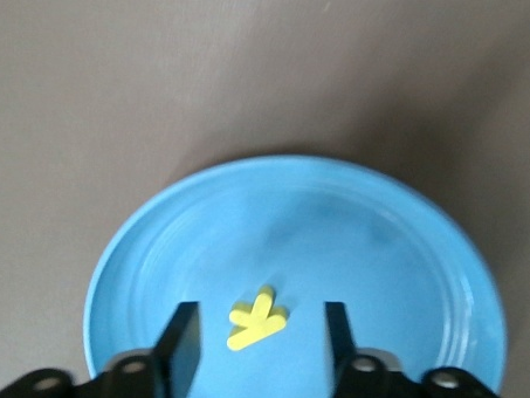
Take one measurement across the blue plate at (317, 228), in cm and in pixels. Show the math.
Actual size: about 18.2 cm
Opposite edges: (85, 332), (476, 254)
Apparent size = sqrt((476 - 85)^2 + (332 - 254)^2) = 399 px
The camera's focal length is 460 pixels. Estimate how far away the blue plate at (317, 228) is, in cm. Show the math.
Distance = focal length * actual size / apparent size = 460 * 18.2 / 399 = 21.0 cm
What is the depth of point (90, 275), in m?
0.233
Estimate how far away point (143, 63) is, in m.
0.204
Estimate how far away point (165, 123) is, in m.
0.210
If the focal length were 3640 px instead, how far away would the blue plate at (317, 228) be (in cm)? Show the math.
Distance = focal length * actual size / apparent size = 3640 * 18.2 / 399 = 166.0 cm
